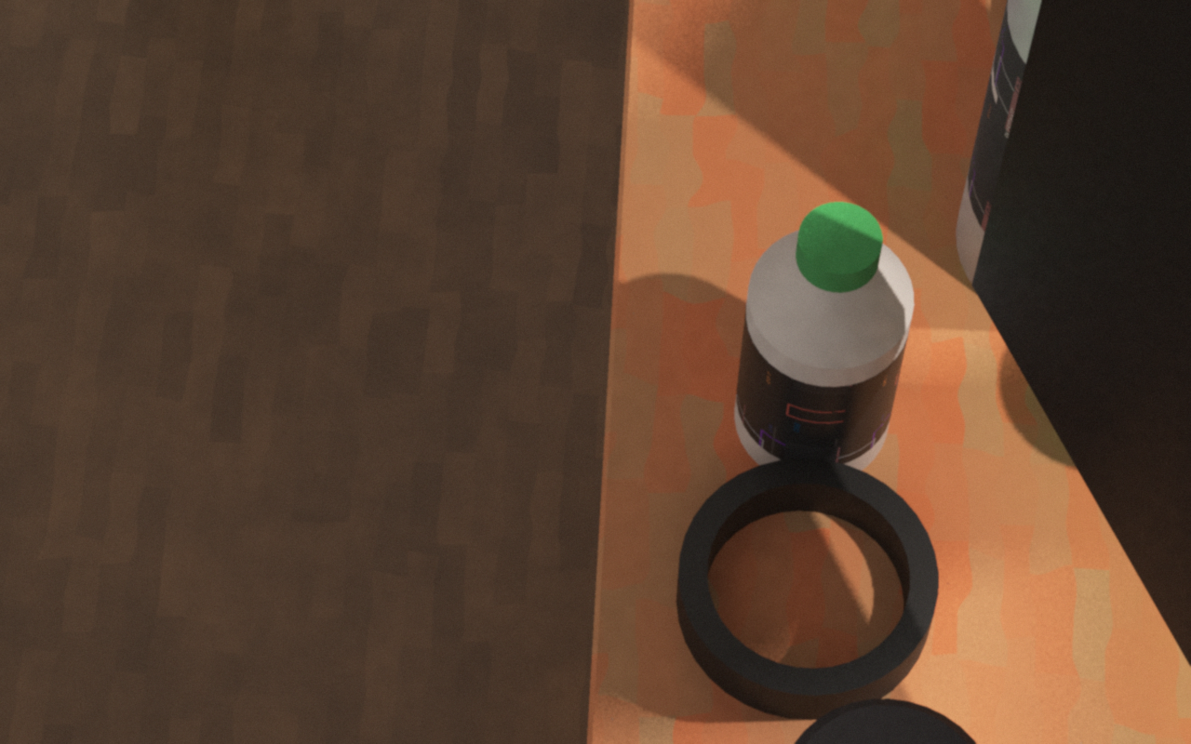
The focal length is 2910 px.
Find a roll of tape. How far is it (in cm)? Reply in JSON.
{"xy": [828, 498], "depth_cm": 111.3}
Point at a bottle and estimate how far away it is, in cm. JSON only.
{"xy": [822, 341], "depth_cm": 104.4}
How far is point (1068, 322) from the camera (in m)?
0.934
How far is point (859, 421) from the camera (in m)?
1.092
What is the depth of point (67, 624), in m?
2.124
